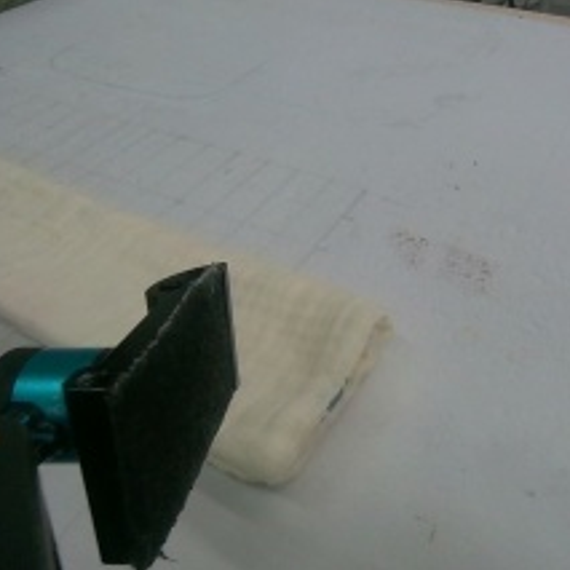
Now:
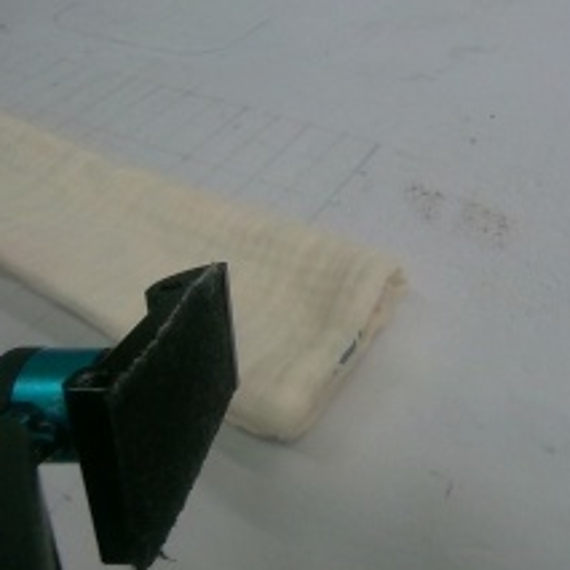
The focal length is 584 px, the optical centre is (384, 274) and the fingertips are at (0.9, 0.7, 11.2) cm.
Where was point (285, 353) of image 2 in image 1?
[274, 399]
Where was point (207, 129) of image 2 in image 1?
[199, 174]
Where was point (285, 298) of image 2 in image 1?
[274, 344]
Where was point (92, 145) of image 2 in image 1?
[86, 189]
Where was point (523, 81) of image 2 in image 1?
[504, 129]
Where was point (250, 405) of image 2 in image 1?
[239, 450]
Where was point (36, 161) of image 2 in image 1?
[30, 205]
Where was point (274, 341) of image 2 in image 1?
[263, 387]
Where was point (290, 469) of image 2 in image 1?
[277, 514]
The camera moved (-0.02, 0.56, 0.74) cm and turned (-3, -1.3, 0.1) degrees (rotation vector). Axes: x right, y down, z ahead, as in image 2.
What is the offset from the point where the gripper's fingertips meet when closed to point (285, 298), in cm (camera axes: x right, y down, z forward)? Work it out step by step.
In image 1: (274, 344)
Lens distortion: small
Without the rotation = (274, 344) rotated by (3, 1.3, -0.1) degrees = (288, 313)
Shift in y = 313 - 298 = 15 px
Pixels from centre = 313 - 274 = 39 px
Depth = (focal length * move down - pixels from centre * move ahead) / shift = (584 * 0.56 - 39 * 0.74) / 15 = (327.04 - 28.86) / 15 = 298.18 / 15 = 19.9 cm
Right of the camera = (x - centre x) * depth / focal length = (285 - 384) * 19.9 / 584 = -3.4 cm
Down from the camera = (y - centre y) * depth / focal length = (298 - 274) * 19.9 / 584 = 0.8 cm
Offset = (right, down, depth) - fingertips = (-3.4, 0.8, 19.9) - (0.9, 0.7, 11.2) = (-4.3, 0.1, 8.7) cm
Between the fingers? no
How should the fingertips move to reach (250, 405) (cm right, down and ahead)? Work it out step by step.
In image 1: (239, 450)
Lens distortion: small, but the parallax is too slight for a reliable depth
Depth ≈ 15.8 cm
Right of the camera = (x - centre x) * depth / focal length = (250 - 384) * 15.8 / 584 = -3.6 cm
Down from the camera = (y - centre y) * depth / focal length = (405 - 274) * 15.8 / 584 = 3.5 cm
Offset = (right, down, depth) - fingertips = (-3.6, 3.5, 15.8) - (0.9, 0.7, 11.2) = (-4.5, 2.8, 4.6) cm
Between the fingers? no
